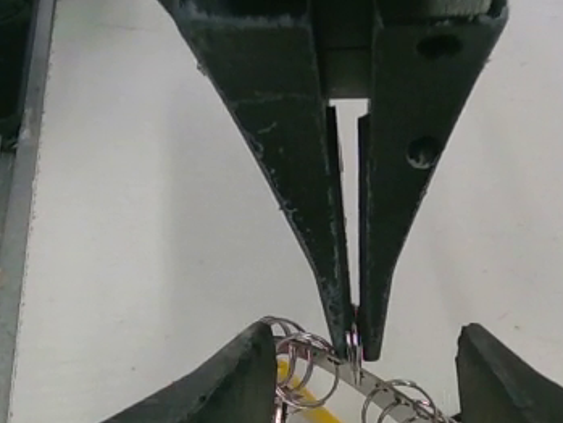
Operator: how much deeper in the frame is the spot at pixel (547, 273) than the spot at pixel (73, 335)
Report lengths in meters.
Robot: 0.067
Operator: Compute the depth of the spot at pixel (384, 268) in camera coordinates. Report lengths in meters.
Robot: 0.157
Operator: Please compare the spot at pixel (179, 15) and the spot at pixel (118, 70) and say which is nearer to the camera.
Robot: spot at pixel (179, 15)
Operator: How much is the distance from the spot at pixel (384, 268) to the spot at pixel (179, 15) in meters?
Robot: 0.081
